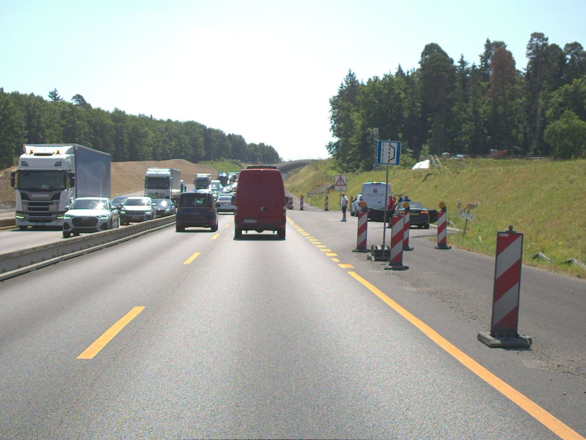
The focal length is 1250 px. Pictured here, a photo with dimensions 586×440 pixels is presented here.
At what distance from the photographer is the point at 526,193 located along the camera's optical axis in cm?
6331

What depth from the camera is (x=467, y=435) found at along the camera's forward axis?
8378 mm

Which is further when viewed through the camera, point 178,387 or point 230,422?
point 178,387

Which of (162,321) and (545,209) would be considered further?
(545,209)

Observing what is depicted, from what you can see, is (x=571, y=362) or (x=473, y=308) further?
(x=473, y=308)

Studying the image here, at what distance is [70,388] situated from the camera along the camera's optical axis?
1022cm

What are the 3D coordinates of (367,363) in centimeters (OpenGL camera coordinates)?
(72, -138, -1218)

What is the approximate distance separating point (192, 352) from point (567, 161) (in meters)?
54.1

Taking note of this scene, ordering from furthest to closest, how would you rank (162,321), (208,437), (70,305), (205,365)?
(70,305) > (162,321) > (205,365) > (208,437)

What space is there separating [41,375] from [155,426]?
8.89ft

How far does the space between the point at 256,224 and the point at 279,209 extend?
1050 mm

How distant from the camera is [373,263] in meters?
30.1

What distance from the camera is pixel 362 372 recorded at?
37.2ft

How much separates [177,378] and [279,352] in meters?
2.03

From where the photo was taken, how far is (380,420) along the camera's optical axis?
887 centimetres

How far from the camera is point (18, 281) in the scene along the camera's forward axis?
75.2 feet

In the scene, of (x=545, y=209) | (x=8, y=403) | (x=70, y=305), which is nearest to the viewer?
(x=8, y=403)

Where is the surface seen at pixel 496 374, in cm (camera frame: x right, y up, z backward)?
(184, -138, -1134)

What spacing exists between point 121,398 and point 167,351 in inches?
126

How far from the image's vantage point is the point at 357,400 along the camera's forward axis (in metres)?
9.84

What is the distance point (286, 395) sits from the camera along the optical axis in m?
9.98

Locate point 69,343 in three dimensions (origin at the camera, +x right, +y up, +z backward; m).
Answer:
(-2.38, -1.31, -13.34)

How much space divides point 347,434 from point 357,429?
9 centimetres
